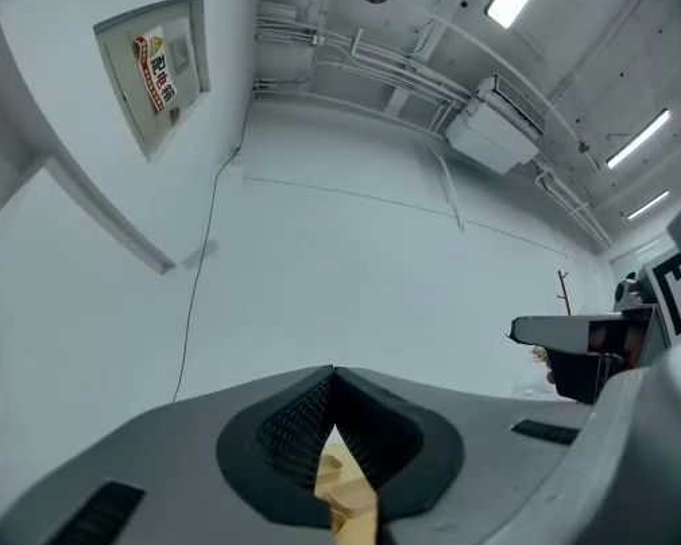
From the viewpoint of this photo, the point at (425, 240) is 133.2 cm away.
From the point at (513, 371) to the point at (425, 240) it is 120.7 cm.
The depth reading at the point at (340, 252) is 112.6 cm.
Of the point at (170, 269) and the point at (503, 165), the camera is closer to the point at (170, 269).
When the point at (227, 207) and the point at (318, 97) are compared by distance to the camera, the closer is the point at (227, 207).
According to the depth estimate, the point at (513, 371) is 118.4 cm from the camera.
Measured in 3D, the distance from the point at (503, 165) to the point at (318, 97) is 201.1 cm.
